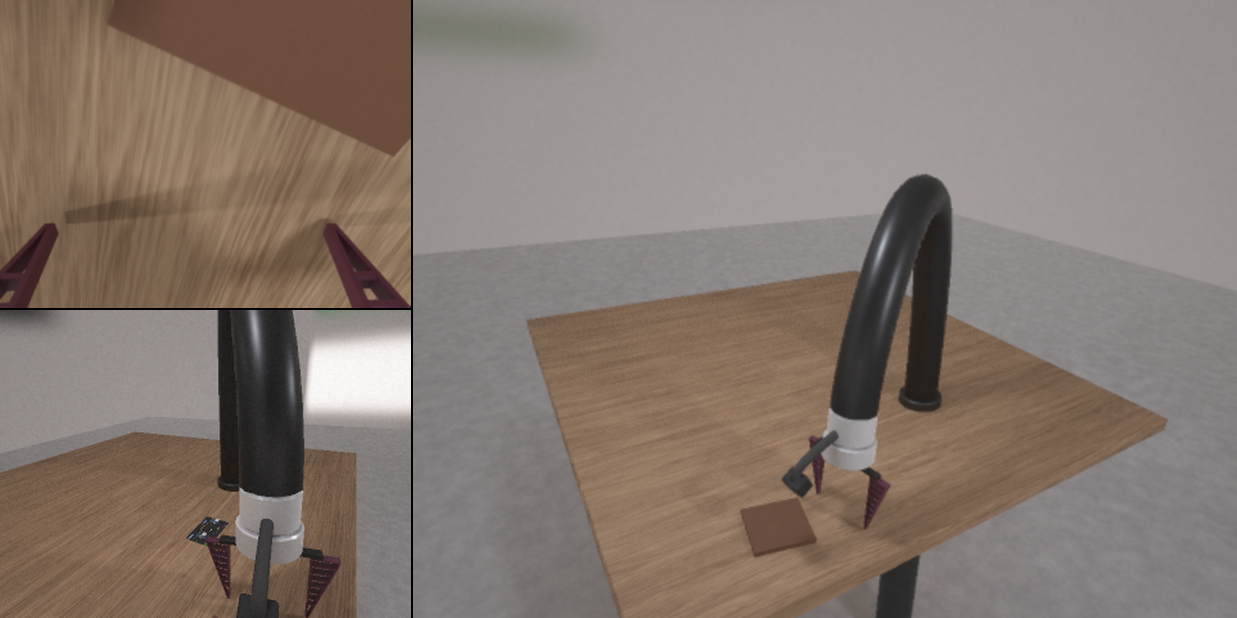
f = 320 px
The depth at the point at x=42, y=109 is 9.7 centimetres.
The depth at the point at x=244, y=141 is 10.3 centimetres.
The depth at the point at x=56, y=95 is 9.4 centimetres.
The depth at the point at x=206, y=172 is 10.9 centimetres.
The depth at the point at x=14, y=67 is 9.0 centimetres.
The depth at the point at x=113, y=144 is 10.3 centimetres.
Along the camera's viewing axis, the point at x=17, y=182 is 11.0 centimetres out.
